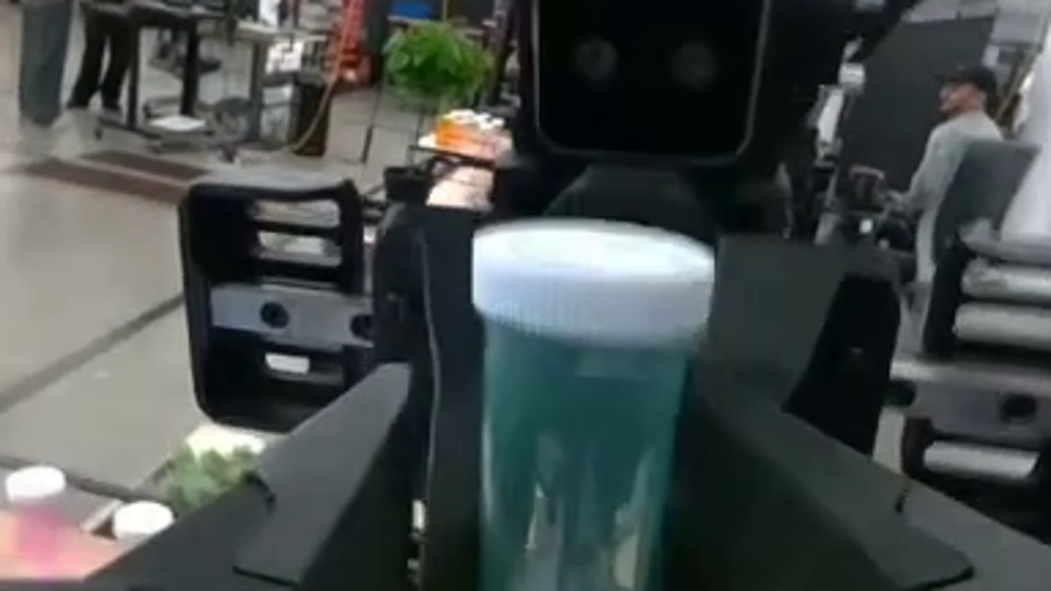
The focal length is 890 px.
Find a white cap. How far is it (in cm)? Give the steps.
Position in the image: (578, 280)
Edge pixels: (475, 273), (709, 291)
Apparent size = √((709 − 475)² + (291 − 273)²) = 235 px
Physical size ≈ 2.4 cm
Depth = focal length × physical size / apparent size = 890 × 2.4 / 235 = 9.1 cm
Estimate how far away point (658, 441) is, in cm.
9.6
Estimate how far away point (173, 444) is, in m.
2.433
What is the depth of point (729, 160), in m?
0.175
